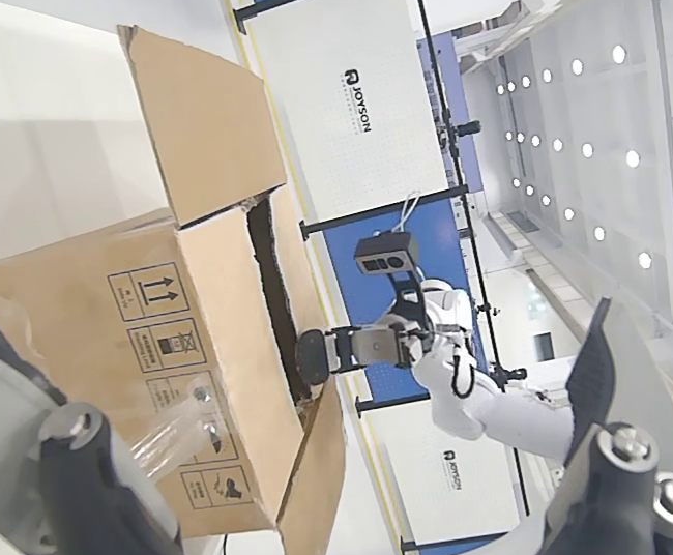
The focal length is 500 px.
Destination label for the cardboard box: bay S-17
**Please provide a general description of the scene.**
An open cardboard box with printed symbols stands in front of a white robotic arm, whose dark end is at the box's opening. Behind them are white and blue panels, some bearing the word JOYSON, and rows of round lights are visible overhead. Parts of a dark gripper appear along the lower edges of the view.

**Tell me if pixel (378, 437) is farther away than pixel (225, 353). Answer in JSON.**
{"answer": true}

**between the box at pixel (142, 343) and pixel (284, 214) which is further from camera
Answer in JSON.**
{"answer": "pixel (284, 214)"}

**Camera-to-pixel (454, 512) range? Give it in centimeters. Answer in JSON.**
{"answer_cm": 391.8}

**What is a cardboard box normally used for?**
Packing, storing or shipping goods.

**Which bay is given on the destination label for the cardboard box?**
The destination label gives bay S-17.

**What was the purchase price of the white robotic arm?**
The photo cannot show its price.

